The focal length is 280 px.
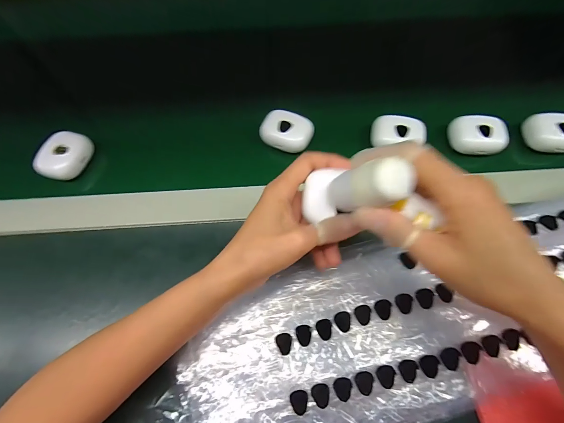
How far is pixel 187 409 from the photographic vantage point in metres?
0.238

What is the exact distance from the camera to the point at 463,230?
0.149 metres

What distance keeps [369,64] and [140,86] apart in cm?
65.9

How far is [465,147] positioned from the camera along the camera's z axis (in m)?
0.329

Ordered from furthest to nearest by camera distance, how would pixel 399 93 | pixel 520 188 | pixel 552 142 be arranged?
1. pixel 399 93
2. pixel 552 142
3. pixel 520 188

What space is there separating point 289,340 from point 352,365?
0.058m

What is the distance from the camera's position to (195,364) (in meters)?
0.249

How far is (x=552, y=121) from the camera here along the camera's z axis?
324 mm

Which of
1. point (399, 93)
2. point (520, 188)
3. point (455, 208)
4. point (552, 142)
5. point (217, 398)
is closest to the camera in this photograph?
point (455, 208)

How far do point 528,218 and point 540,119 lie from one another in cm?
14.1

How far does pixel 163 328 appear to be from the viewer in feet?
0.617

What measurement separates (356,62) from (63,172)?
819mm

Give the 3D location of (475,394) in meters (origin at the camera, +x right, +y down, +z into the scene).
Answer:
(0.162, 0.153, 0.235)

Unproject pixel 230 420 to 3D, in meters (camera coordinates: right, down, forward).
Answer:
(-0.043, 0.174, 0.234)

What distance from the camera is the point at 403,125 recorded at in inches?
12.90

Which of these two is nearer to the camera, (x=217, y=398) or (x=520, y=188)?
(x=217, y=398)

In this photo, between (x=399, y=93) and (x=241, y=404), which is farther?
(x=399, y=93)

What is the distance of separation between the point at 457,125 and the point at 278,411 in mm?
358

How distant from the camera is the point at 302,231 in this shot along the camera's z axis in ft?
0.612

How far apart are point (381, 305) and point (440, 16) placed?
0.790 meters

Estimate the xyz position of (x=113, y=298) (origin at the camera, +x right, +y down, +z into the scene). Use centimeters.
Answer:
(-17.0, 8.8, 28.4)

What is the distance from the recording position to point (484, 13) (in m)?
0.657

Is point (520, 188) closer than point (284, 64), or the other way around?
point (520, 188)
